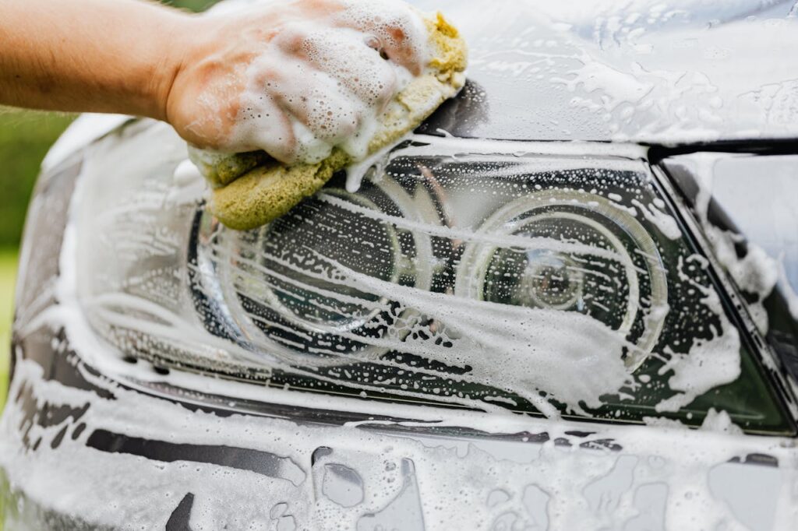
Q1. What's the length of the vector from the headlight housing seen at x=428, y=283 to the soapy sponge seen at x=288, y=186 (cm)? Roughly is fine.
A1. About 10 cm.

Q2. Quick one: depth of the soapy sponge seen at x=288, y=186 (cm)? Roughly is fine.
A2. About 62 cm.

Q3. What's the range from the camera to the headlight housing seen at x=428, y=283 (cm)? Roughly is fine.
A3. About 59 cm.

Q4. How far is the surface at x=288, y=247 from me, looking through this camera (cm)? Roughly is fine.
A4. About 63 cm.

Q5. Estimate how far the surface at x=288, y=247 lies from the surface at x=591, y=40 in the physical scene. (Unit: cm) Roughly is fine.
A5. About 20 cm.

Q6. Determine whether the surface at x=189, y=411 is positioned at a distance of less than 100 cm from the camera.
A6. Yes.

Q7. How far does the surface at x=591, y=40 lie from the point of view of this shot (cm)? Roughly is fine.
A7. About 60 cm.

